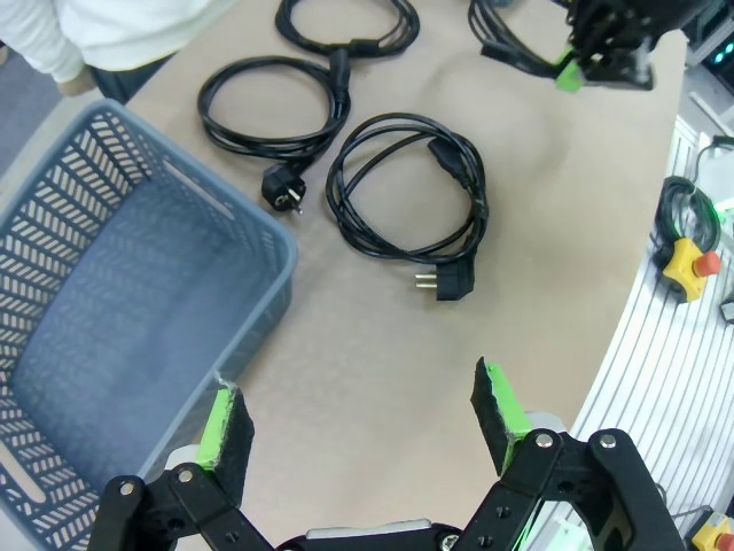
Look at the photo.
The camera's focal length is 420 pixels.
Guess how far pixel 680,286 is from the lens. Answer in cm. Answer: Roughly 54.4 cm.
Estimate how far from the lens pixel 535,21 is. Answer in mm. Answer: Roughly 485 mm.
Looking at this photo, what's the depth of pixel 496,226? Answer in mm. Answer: Roughly 407 mm.
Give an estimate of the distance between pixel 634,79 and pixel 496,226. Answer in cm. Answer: Roughly 20.7 cm.
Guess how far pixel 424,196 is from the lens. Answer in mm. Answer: Roughly 405 mm.
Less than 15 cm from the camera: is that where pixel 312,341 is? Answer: Nope.
